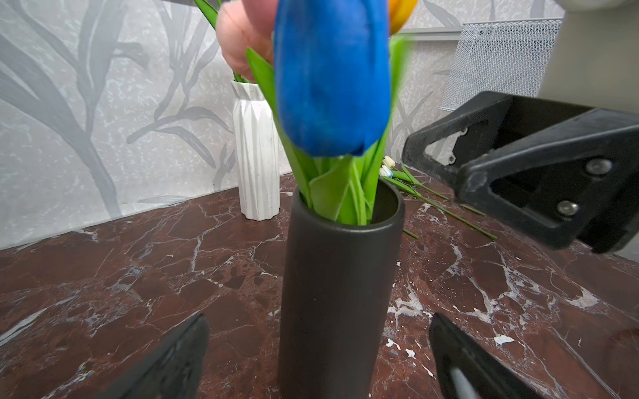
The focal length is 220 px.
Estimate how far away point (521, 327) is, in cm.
31.1
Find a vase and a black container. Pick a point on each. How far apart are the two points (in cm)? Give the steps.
Vase: pixel (254, 126), depth: about 37.6 cm
Black container: pixel (340, 258), depth: about 11.3 cm
Gap across the image: about 18.5 cm
Depth gap = 37.6 - 11.3 = 26.3 cm
Distance = sqrt(gap across the image^2 + depth gap^2) = sqrt(18.5^2 + 26.3^2) = 32.2 cm
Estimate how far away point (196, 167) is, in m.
0.539
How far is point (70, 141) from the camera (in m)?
0.387
